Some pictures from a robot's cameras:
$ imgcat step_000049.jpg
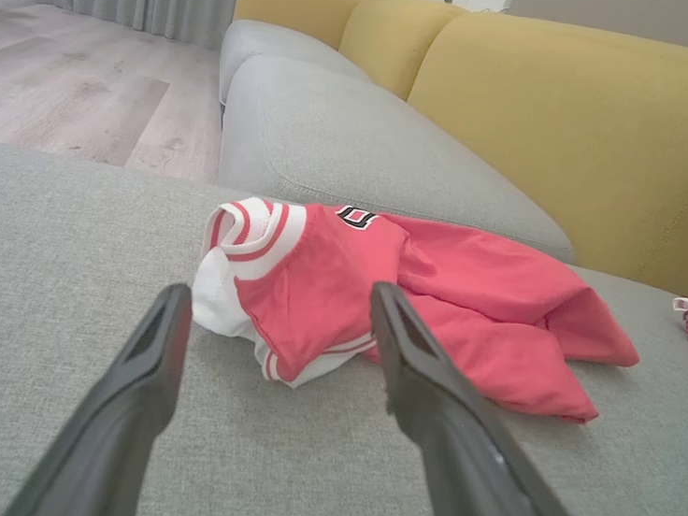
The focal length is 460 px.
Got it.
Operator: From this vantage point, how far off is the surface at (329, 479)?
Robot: 0.20m
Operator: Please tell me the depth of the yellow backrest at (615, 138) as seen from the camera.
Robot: 0.85m
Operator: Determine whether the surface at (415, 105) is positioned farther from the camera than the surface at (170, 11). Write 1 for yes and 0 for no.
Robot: 0
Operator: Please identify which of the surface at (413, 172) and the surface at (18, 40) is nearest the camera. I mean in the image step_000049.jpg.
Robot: the surface at (413, 172)
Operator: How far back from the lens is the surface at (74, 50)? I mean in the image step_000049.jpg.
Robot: 2.12m
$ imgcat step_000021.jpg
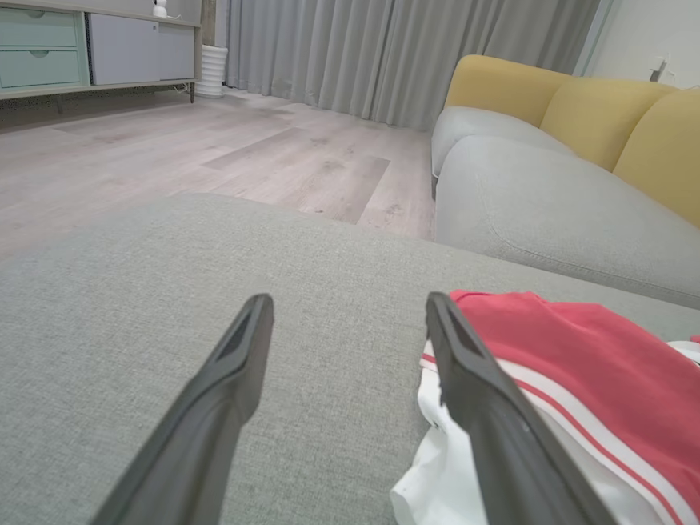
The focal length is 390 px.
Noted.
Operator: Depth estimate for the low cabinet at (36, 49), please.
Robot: 1.58m
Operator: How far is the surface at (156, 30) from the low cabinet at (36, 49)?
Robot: 0.79m
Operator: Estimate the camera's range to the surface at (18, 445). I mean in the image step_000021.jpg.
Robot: 0.17m
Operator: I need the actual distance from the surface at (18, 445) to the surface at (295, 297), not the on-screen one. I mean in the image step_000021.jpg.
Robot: 0.18m
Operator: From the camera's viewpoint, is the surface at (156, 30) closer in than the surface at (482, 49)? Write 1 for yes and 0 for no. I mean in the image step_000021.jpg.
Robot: 1
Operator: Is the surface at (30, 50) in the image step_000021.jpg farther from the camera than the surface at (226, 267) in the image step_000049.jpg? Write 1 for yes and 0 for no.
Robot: 1
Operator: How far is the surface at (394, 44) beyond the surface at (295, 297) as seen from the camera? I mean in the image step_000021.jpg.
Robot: 3.09m
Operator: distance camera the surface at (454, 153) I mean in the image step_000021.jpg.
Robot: 1.46m
